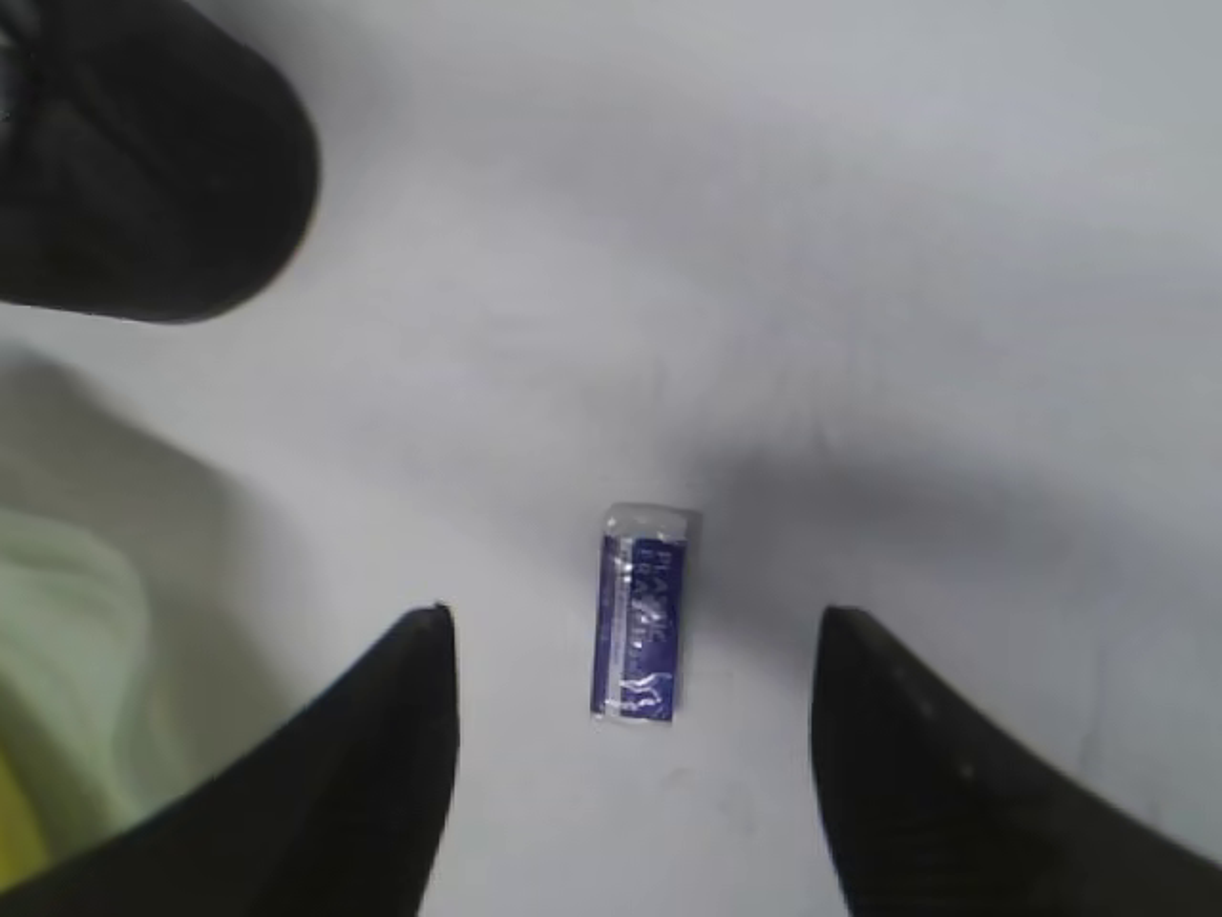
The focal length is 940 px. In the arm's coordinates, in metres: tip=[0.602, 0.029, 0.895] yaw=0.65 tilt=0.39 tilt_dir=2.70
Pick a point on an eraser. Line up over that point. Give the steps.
Eraser: pixel (644, 614)
Going straight down, the gripper lands at: (712, 551)
Error right in the picture ~ -0.016 m
Error up in the picture ~ -0.014 m
Picture right, in the arm's axes = (cos(yaw), sin(yaw)) = (cos(0.65), sin(0.65)) = (0.796, 0.605)
Picture up, in the arm's axes = (-sin(yaw), cos(yaw)) = (-0.605, 0.796)
Move = error right * picture right + error up * picture up = -0.016 * (0.796, 0.605) + (-0.014) * (-0.605, 0.796) = (-0.004, -0.021) m
Goal = tip + move = (0.602, 0.029) + (-0.004, -0.021) = (0.598, 0.008) m
Distance to move = sqrt((-0.004)**2 + (-0.021)**2) = 0.021 m
Lined up to begin with (within 0.02 m)? 0.021 >= 0.02, so no
